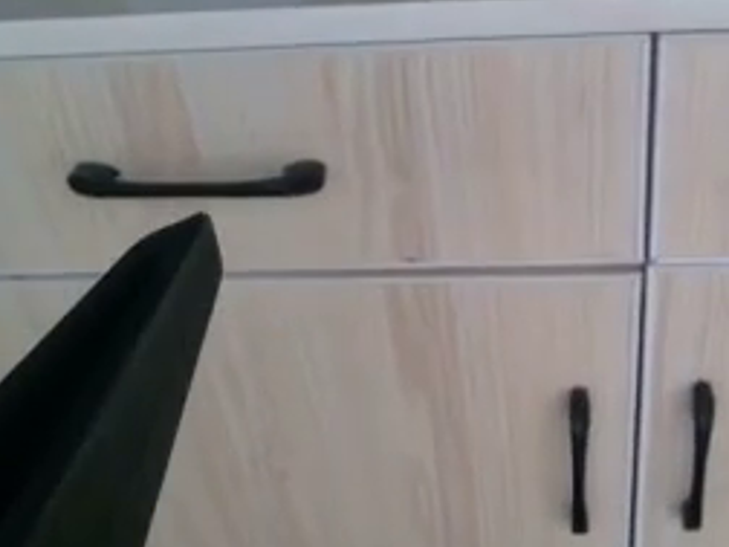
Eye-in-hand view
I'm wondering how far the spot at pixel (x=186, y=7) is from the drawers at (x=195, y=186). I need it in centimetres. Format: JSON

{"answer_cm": 8.6}

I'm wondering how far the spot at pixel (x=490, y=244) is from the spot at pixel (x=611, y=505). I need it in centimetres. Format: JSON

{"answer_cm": 23.3}

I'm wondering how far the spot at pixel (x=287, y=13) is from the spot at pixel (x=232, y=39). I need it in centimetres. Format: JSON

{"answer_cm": 2.9}

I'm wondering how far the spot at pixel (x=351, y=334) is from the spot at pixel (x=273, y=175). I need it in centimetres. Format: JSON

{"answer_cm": 11.0}

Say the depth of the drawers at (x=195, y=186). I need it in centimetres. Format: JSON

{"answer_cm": 48.4}

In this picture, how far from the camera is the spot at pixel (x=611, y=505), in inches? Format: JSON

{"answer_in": 24.5}

